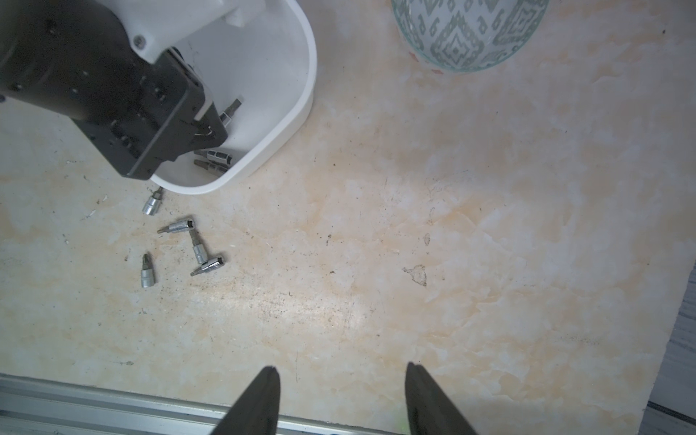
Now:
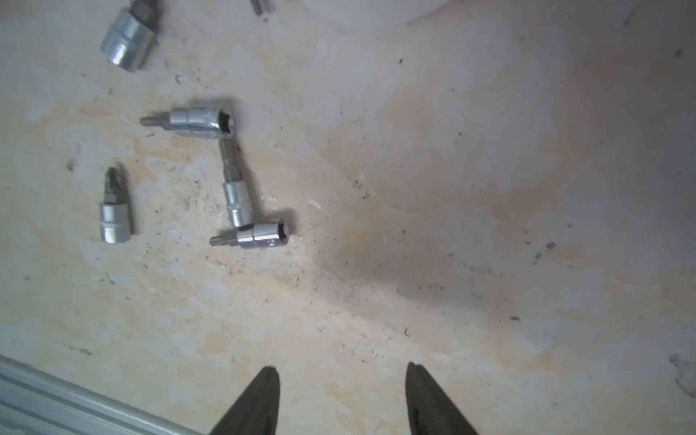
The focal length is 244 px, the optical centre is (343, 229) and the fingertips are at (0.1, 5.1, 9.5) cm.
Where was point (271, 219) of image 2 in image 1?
[215, 256]
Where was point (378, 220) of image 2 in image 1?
[260, 245]
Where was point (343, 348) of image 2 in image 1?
[264, 313]
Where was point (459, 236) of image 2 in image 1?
[294, 242]
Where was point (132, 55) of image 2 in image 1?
[153, 209]
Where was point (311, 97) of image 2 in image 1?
[222, 206]
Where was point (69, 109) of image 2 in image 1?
[126, 235]
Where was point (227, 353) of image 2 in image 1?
[208, 336]
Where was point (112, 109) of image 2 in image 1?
[144, 230]
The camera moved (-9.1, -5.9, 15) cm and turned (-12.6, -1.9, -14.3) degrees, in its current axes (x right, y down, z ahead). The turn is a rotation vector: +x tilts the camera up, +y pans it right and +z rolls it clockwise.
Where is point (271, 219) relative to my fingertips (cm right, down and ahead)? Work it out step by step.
In image 1: (215, 256)
Lens distortion: small, but non-square pixels can throw off triangulation
Estimated depth ≈ 11.4 cm
Right of the camera = (x − centre x) × depth / focal length = (271 − 343) × 11.4 / 244 = -3.4 cm
Down from the camera = (y − centre y) × depth / focal length = (219 − 229) × 11.4 / 244 = -0.5 cm
From the fingertips = (right, down, depth) − fingertips = (-3.4, -0.5, 11.4) − (0.1, 5.1, 9.5) = (-3.5, -5.6, 1.9) cm
Between the fingers? no
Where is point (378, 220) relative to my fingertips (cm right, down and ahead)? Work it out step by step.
In image 1: (260, 245)
Lens distortion: small
Corrected for the turn = (260, 245) rotated by (12.6, 1.9, 14.3) degrees = (273, 171)
Disparity in x = 273 − 378 = -105 px
Pixels from centre = 273 − 343 = -70 px
Depth = (focal length × move right − pixels from centre × move ahead) / disparity = (244 × (-9.1) − (-70) × 15) / (-105) = (-2220.4 − (-1050)) / (-105) = -1170.4 / (-105) = 11.1 cm
Right of the camera = (x − centre x) × depth / focal length = (378 − 343) × 11.1 / 244 = 1.6 cm
Down from the camera = (y − centre y) × depth / focal length = (220 − 229) × 11.1 / 244 = -0.4 cm
From the fingertips = (right, down, depth) − fingertips = (1.6, -0.4, 11.1) − (0.1, 5.1, 9.5) = (1.5, -5.5, 1.6) cm
Between the fingers? no
